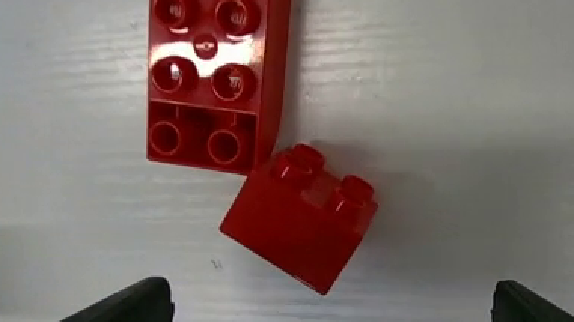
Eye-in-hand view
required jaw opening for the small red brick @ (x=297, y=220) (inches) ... 1.2
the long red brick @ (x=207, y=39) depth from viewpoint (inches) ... 5.7
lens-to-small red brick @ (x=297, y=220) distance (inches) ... 5.6
